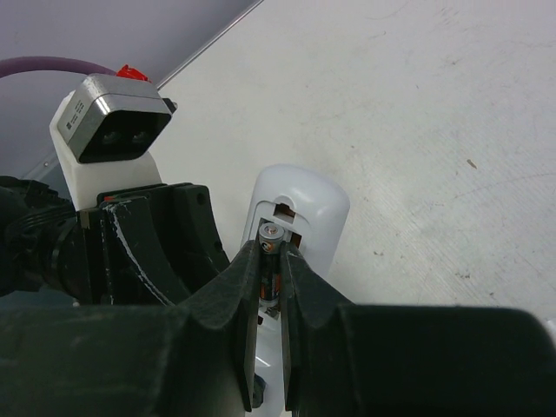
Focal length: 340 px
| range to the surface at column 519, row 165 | 32 cm |
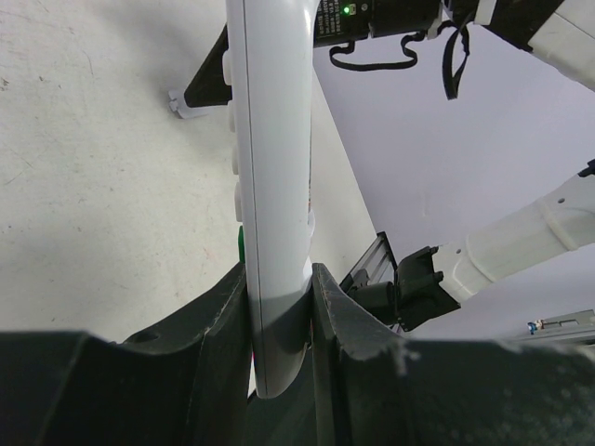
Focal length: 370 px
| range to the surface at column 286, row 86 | 8 cm |
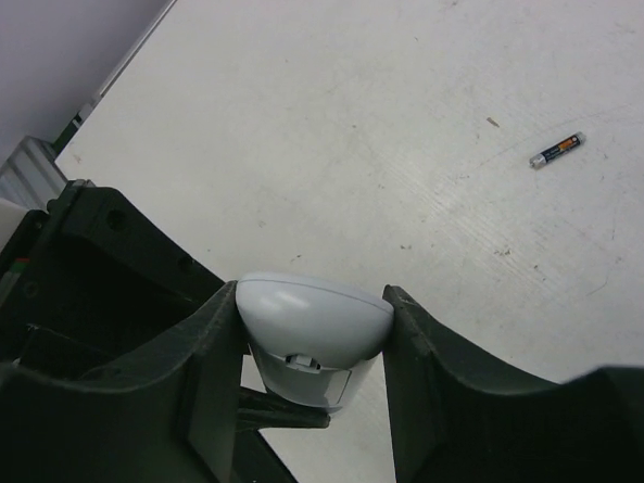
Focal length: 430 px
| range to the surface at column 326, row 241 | 40 cm |
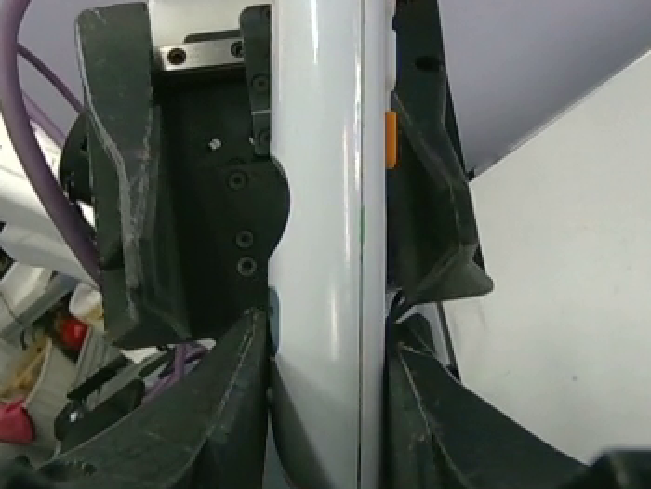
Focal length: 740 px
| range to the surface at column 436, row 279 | 17 cm |
